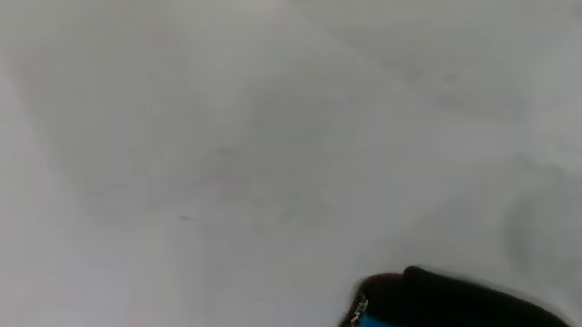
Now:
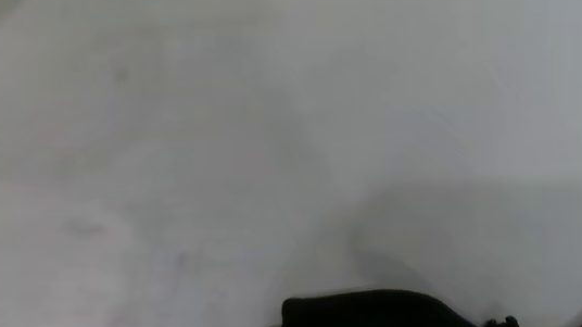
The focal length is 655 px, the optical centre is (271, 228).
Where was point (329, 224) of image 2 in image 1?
out of view
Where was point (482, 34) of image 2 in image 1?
out of view
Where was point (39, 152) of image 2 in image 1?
[471, 82]
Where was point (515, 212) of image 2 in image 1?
out of view
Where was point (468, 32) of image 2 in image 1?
out of view
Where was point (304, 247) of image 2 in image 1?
out of view
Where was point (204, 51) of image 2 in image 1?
out of view
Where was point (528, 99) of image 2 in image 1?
out of view
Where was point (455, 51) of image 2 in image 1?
out of view
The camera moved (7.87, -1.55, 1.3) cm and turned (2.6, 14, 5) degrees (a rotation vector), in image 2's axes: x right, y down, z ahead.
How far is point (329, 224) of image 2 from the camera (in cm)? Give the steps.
Match in image 1: out of view, so can't triangulate
Depth ≈ 21.5 cm
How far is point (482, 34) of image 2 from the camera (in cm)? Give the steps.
Match in image 1: out of view, so can't triangulate
Depth ≈ 23.8 cm
